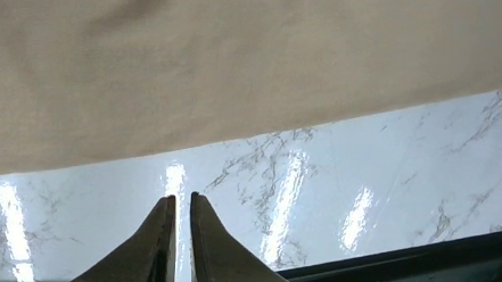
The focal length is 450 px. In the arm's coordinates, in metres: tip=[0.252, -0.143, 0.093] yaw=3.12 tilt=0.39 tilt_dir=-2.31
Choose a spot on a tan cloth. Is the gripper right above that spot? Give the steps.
Tan cloth: at (14, 22)
Where the gripper would land: (137, 95)
Gap right in the picture ~ -0.049 m
Gap up in the picture ~ 0.041 m
Picture right, in the arm's axes = (cos(yaw), sin(yaw)) = (cos(3.12), sin(3.12)) = (-1.000, 0.022)
Picture up, in the arm's axes = (-sin(yaw), cos(yaw)) = (-0.022, -1.000)
Move = gap right * picture right + gap up * picture up = -0.049 * (-1.000, 0.022) + 0.041 * (-0.022, -1.000) = (0.048, -0.042) m
Target = tip + move = (0.252, -0.143) + (0.048, -0.042) = (0.300, -0.185) m
Length of the move = sqrt(0.048**2 + (-0.042)**2) = 0.064 m
Lined up (within 0.02 m)? 0.064 >= 0.02, so no
